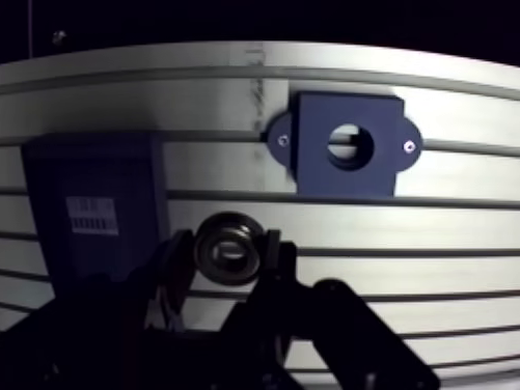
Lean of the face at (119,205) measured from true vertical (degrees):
89 deg
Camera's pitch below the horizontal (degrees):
68 deg
